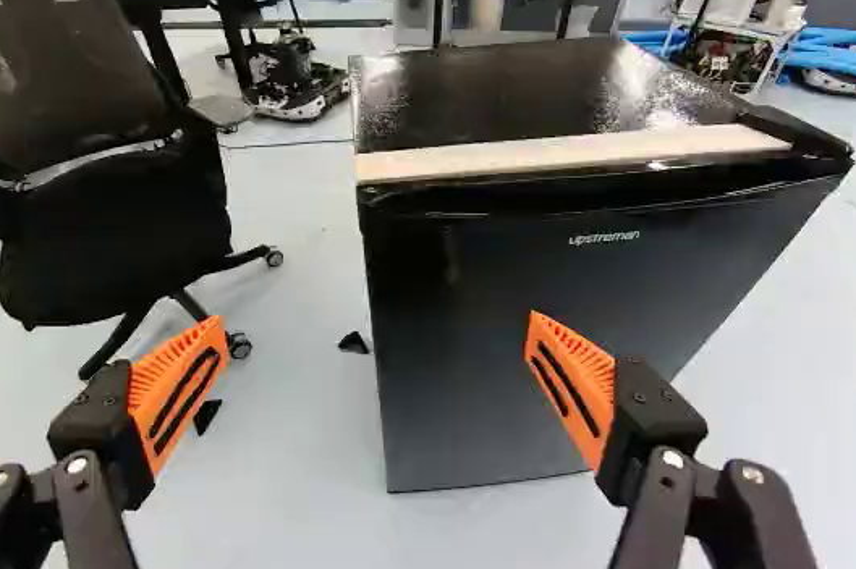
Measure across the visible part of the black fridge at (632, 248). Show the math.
Physical size ≈ 44.6 cm
Opposite edges: (368, 276), (796, 231)
Apparent size = √((796 - 368)² + (276 - 231)²) = 430 px
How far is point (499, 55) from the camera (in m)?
0.572
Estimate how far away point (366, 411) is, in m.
0.969
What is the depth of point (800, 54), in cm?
222.8
